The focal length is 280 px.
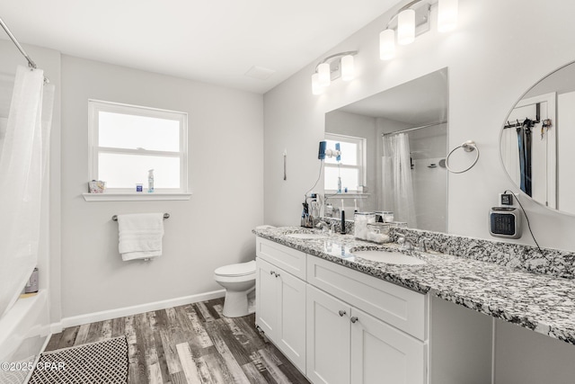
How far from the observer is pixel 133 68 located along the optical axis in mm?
2695

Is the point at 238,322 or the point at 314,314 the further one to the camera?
the point at 238,322

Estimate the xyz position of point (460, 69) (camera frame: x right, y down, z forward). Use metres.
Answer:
(0.90, -0.63, 1.46)

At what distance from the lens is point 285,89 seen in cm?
296

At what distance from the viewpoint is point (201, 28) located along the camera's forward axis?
206 cm

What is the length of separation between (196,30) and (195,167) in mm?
1335

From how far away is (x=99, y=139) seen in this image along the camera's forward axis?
2.61 metres

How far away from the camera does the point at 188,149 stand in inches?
116

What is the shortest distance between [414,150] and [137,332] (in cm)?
255

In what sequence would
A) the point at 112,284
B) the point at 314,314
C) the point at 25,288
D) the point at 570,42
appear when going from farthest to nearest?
the point at 112,284, the point at 25,288, the point at 314,314, the point at 570,42

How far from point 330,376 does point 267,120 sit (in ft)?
8.61

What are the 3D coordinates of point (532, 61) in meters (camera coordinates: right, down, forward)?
(1.04, -0.55, 1.20)

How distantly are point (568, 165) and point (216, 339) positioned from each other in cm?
236

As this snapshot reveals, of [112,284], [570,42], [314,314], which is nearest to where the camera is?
[570,42]

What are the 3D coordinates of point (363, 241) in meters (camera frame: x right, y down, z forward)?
(0.51, 0.33, 1.87)

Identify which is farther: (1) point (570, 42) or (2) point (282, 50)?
(2) point (282, 50)

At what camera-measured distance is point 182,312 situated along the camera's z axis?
8.96ft

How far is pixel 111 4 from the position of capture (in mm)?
1790

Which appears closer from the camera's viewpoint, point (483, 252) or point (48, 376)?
point (483, 252)

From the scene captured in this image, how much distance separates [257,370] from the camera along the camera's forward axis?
6.00ft

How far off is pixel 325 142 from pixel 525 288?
1639mm

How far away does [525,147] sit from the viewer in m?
1.21

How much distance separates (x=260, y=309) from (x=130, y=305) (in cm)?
136
